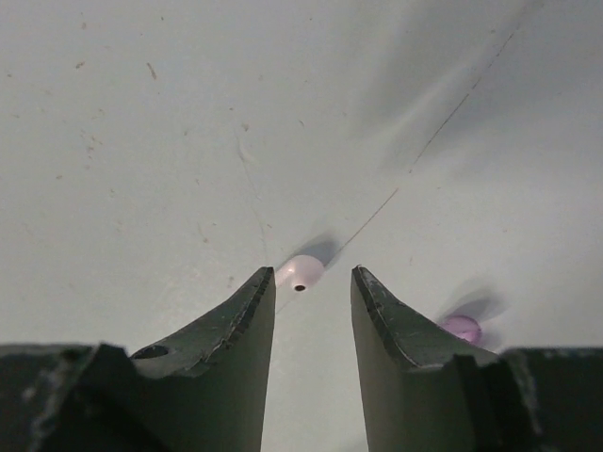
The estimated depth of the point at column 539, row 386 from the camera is 32 mm.
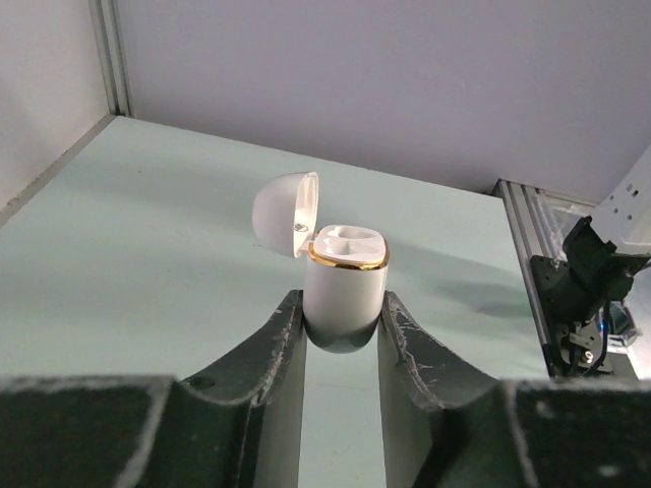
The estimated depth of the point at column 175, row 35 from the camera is 732 mm.
